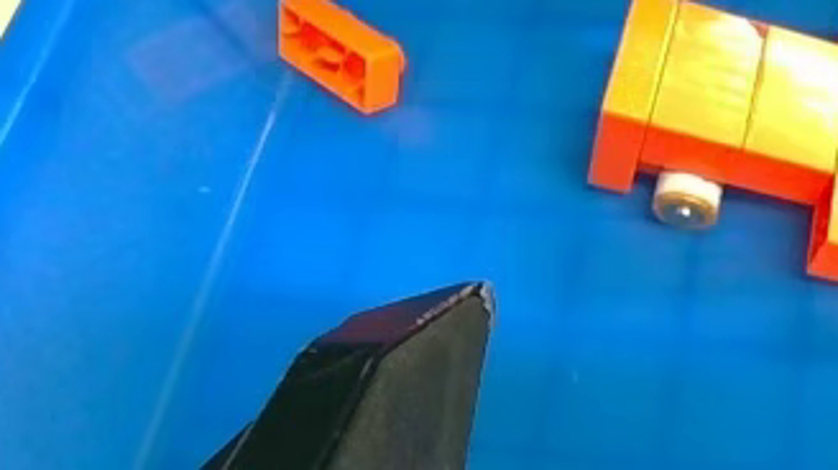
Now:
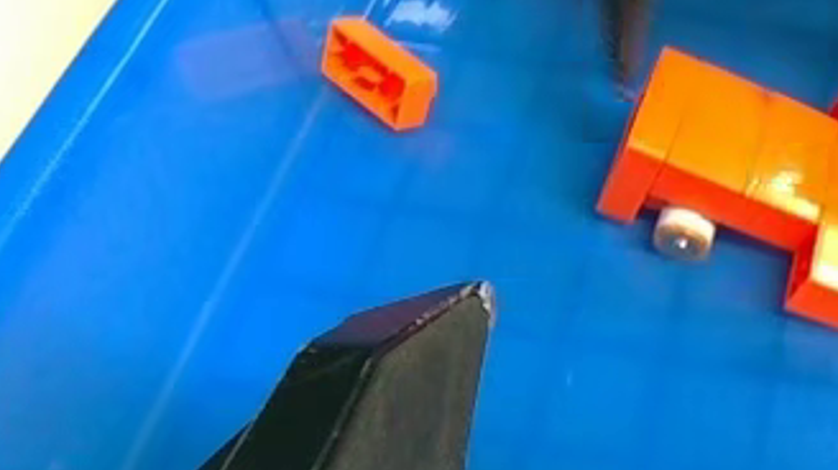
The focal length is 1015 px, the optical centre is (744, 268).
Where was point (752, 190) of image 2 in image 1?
[752, 142]
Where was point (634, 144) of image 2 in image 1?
[611, 107]
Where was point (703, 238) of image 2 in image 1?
[708, 203]
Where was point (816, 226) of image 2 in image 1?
[832, 175]
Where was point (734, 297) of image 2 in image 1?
[750, 263]
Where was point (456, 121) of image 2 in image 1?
[430, 95]
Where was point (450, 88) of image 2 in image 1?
[422, 59]
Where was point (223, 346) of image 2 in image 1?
[205, 377]
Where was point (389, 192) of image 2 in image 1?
[365, 185]
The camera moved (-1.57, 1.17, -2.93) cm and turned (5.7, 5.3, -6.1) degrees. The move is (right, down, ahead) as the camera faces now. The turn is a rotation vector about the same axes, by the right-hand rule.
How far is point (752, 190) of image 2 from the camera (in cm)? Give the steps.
Match in image 1: (752, 142)
Lens distortion: small
Corrected for the turn = (752, 142) rotated by (-5.7, -5.3, 6.1) degrees = (666, 240)
Parallax in x = 666 - 752 = -86 px
Pixels from centre = 666 - 744 = -78 px
Depth = (focal length · move right - pixels from centre · move ahead) / parallax = (1015 · (-1.57) - (-78) · (-2.93)) / (-86) = (-1593.55 - 228.54) / (-86) = -1822.09 / (-86) = 21.2 cm
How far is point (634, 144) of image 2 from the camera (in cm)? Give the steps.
Match in image 1: (611, 107)
Lens distortion: small
Corrected for the turn = (611, 107) rotated by (-5.7, -5.3, 6.1) degrees = (529, 189)
Parallax in x = 529 - 634 = -105 px
Pixels from centre = 529 - 744 = -215 px
Depth = (focal length · move right - pixels from centre · move ahead) / parallax = (1015 · (-1.57) - (-215) · (-2.93)) / (-105) = (-1593.55 - 629.95) / (-105) = -2223.5 / (-105) = 21.2 cm
